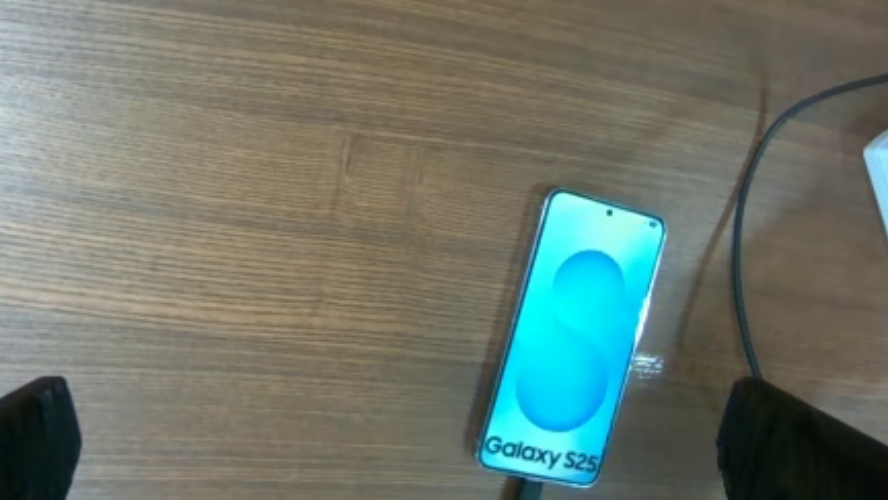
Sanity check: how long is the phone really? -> 14.5 cm
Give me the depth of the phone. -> 34.1 cm
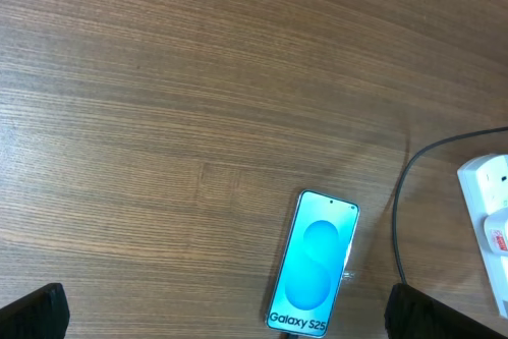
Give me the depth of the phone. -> 34.1 cm
